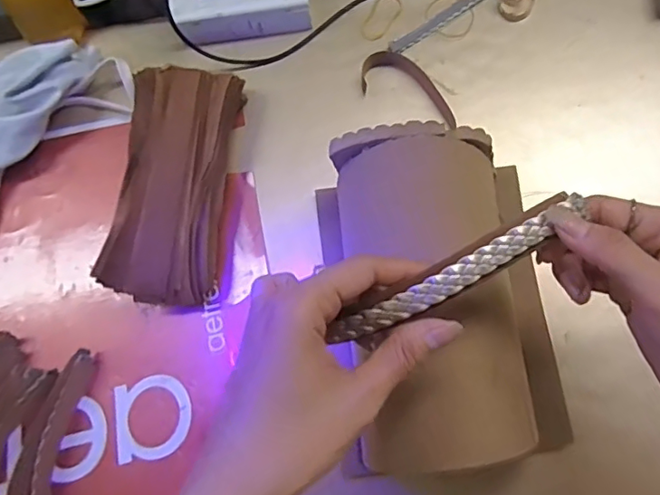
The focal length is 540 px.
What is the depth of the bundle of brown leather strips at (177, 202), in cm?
43.1
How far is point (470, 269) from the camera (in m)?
0.261
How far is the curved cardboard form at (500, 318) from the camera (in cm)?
36.5
